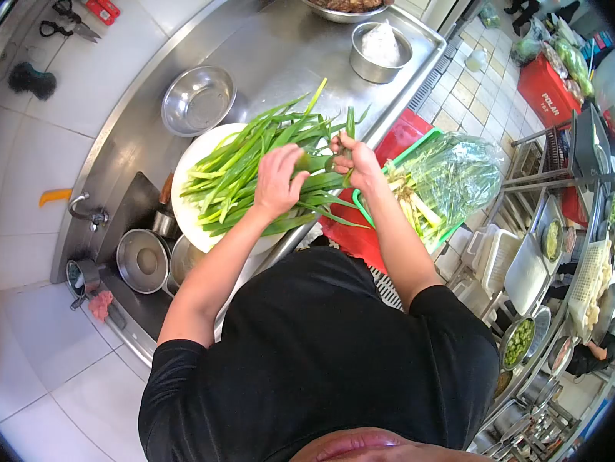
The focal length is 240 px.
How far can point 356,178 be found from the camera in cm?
46.4

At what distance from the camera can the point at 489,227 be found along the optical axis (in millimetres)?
1150

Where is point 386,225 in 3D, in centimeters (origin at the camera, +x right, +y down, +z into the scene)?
(15.4, -1.0, 44.6)

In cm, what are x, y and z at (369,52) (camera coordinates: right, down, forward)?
(19.5, -53.3, 55.1)

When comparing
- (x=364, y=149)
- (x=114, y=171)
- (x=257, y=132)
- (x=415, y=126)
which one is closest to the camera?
(x=364, y=149)

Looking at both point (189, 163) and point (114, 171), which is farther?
point (114, 171)

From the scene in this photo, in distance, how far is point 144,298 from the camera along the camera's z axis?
86.0 centimetres

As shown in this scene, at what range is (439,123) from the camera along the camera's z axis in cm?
142.4

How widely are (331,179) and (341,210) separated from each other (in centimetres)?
41.4

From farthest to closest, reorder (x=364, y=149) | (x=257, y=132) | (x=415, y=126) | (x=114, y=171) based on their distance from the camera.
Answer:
(x=415, y=126) > (x=114, y=171) > (x=257, y=132) > (x=364, y=149)

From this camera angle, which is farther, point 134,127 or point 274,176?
point 134,127

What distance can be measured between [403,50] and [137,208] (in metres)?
1.184

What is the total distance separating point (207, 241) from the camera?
58.5cm

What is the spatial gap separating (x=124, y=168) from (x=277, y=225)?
2.120 feet

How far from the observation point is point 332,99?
0.654m

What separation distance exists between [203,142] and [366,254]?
0.719 metres

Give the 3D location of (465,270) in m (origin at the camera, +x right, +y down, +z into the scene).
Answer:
(1.092, 0.285, 1.362)

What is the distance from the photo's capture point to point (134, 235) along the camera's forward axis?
856 millimetres

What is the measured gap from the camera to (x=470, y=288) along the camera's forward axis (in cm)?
111.1

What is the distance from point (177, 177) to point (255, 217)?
0.308 m

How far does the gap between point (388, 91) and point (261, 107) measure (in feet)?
1.357

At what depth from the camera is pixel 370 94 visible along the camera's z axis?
64.7cm

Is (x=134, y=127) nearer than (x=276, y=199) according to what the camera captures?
No
